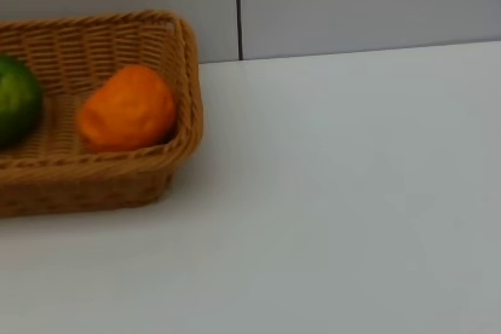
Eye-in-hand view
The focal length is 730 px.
the orange at (127, 115)_width: 7.2 centimeters
